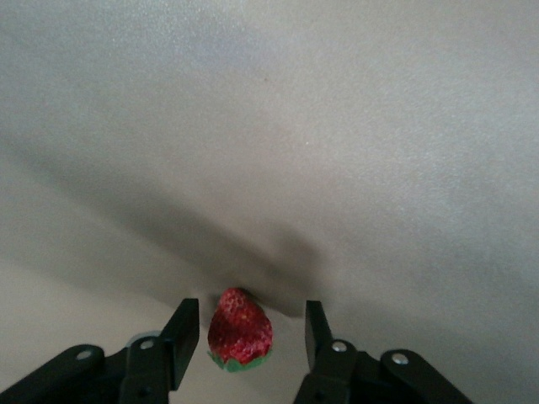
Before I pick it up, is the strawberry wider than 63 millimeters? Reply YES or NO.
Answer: NO
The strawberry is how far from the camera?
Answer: 148 millimeters
